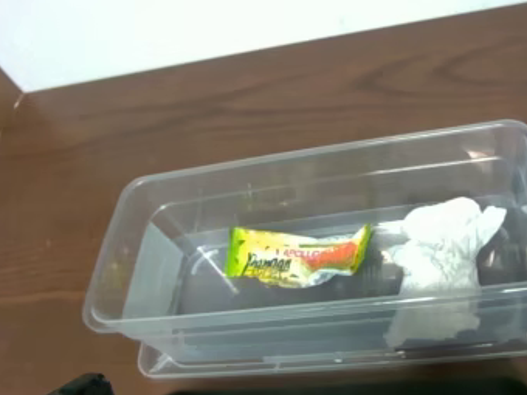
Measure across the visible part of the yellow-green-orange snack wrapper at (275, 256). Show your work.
True size ≈ 12.1 cm
Endpoints: (226, 258), (363, 255)
Size in the image = √((363 − 226)² + (258 − 255)²) = 137 px
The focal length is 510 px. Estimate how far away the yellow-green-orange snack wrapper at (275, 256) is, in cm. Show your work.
Distance = focal length × true size / size in the image = 510 × 12.1 / 137 = 45.0 cm
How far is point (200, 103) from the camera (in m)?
0.625
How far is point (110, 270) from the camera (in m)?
0.380
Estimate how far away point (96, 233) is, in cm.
53.8
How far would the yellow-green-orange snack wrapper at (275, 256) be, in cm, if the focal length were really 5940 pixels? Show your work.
Distance = focal length × true size / size in the image = 5940 × 12.1 / 137 = 524.6 cm
